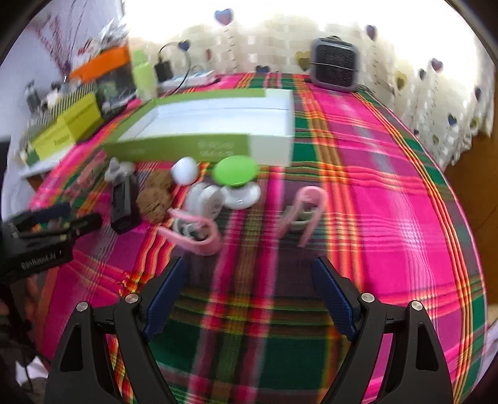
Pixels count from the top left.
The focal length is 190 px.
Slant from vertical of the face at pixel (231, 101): 5°
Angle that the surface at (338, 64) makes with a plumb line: 7°
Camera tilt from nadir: 40°
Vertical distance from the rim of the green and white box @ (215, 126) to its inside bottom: 3.4 centimeters
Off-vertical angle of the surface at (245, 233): 90°
